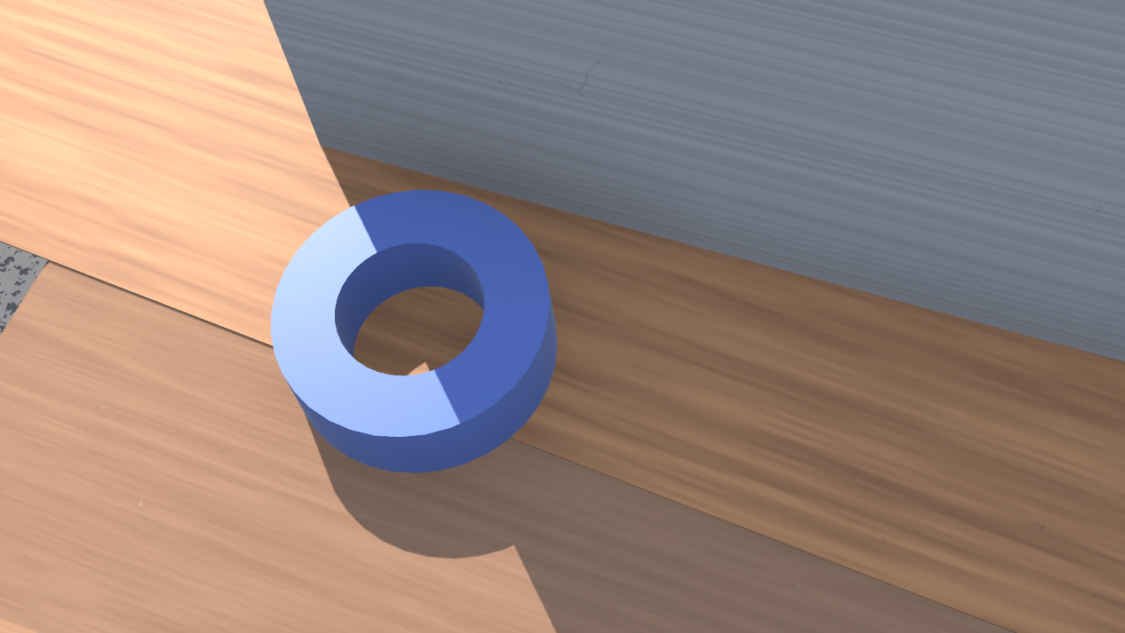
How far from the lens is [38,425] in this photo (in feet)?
1.059

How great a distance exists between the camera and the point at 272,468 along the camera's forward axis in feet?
1.027

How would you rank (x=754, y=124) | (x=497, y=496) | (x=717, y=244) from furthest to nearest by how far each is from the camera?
(x=717, y=244)
(x=497, y=496)
(x=754, y=124)

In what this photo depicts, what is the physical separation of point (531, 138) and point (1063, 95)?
0.379 ft

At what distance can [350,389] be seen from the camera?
298 millimetres

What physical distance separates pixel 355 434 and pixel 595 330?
60mm

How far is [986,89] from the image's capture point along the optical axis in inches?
9.82

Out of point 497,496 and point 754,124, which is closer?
point 754,124

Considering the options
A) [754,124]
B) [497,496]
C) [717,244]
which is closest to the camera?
[754,124]

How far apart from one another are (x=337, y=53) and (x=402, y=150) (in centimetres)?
3.4

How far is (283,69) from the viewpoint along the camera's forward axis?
1.196 ft

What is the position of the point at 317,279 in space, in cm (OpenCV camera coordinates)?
(-5.3, -0.8, 31.2)

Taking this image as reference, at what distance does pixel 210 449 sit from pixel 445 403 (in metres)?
0.058

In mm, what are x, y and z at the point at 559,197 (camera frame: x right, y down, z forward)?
(-1, -27, 333)

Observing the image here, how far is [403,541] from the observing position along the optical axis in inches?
11.91

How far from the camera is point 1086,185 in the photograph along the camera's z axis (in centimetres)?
26.2

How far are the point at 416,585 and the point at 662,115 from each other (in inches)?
4.25

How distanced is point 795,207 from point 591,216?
0.176 feet

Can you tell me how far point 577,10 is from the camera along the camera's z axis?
0.890ft

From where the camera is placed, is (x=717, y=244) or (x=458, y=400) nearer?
(x=458, y=400)

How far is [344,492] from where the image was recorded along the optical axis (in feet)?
1.014

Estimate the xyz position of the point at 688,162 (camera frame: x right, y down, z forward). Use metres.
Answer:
(0.026, -0.032, 0.302)

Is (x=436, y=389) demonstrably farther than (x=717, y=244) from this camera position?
No
